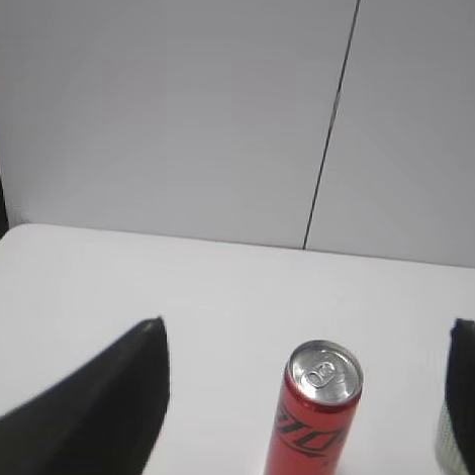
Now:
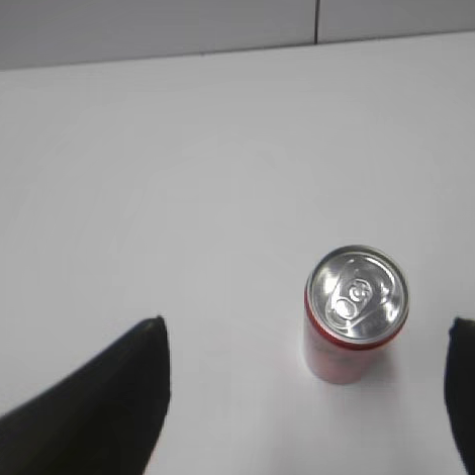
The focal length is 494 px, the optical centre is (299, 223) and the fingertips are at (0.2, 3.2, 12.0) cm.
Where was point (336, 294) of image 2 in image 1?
[309, 370]
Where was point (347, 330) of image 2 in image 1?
[316, 396]
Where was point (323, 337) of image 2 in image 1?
[297, 400]
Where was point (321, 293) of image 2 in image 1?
[298, 369]
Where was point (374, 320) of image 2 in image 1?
[336, 392]
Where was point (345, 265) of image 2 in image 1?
[317, 353]
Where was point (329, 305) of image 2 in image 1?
[304, 377]
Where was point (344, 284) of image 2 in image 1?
[315, 364]
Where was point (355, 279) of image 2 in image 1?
[324, 362]
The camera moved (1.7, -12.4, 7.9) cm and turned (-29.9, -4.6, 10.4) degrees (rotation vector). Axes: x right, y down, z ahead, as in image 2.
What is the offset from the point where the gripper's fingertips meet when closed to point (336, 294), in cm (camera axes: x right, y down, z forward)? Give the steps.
Match in image 1: (309, 370)
Lens distortion: small
Without the rotation = (309, 370) rotated by (29.9, 4.6, -10.4) degrees = (352, 99)
Disparity in y = 99 - 294 = -195 px
Pixels from centre = 99 - 223 = -124 px
Depth = (focal length · move down - pixels from centre · move ahead) / disparity = (494 · (-12.4) - (-124) · 7.9) / (-195) = (-6125.6 - (-979.6)) / (-195) = -5146 / (-195) = 26.4 cm
Right of the camera = (x - centre x) · depth / focal length = (336 - 299) · 26.4 / 494 = 2.0 cm
Down from the camera = (y - centre y) · depth / focal length = (294 - 223) · 26.4 / 494 = 3.8 cm
From the fingertips = (right, down, depth) - fingertips = (2.0, 3.8, 26.4) - (0.2, 3.2, 12.0) = (1.8, 0.6, 14.4) cm
Would the fingertips close on that exact spot? no
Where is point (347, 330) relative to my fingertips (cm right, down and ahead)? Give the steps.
Match in image 1: (316, 396)
Lens distortion: small
Without the rotation = (316, 396) rotated by (29.9, 4.6, -10.4) degrees = (362, 123)
Disparity in y = 123 - 330 = -207 px
Pixels from centre = 123 - 223 = -100 px
Depth = (focal length · move down - pixels from centre · move ahead) / disparity = (494 · (-12.4) - (-100) · 7.9) / (-207) = (-6125.6 - (-790)) / (-207) = -5335.6 / (-207) = 25.8 cm
Right of the camera = (x - centre x) · depth / focal length = (347 - 299) · 25.8 / 494 = 2.5 cm
Down from the camera = (y - centre y) · depth / focal length = (330 - 223) · 25.8 / 494 = 5.6 cm
From the fingertips = (right, down, depth) - fingertips = (2.5, 5.6, 25.8) - (0.2, 3.2, 12.0) = (2.3, 2.4, 13.8) cm
Would the fingertips close on that exact spot? no
